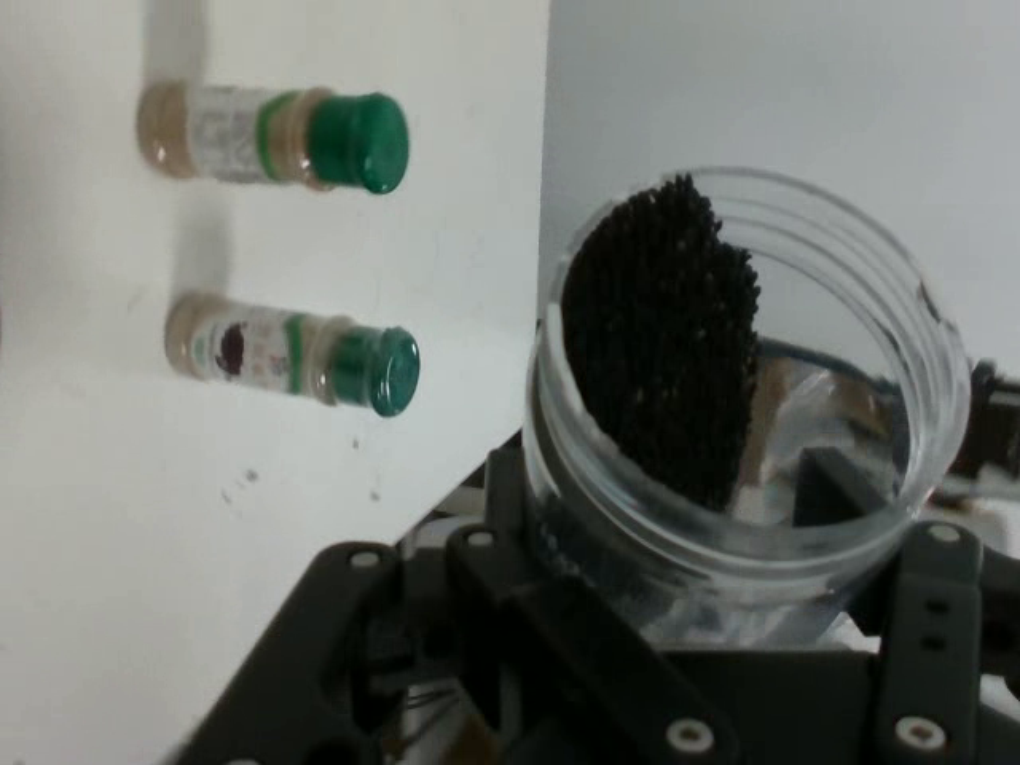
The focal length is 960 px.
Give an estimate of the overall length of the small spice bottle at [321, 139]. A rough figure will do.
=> Roughly 11cm
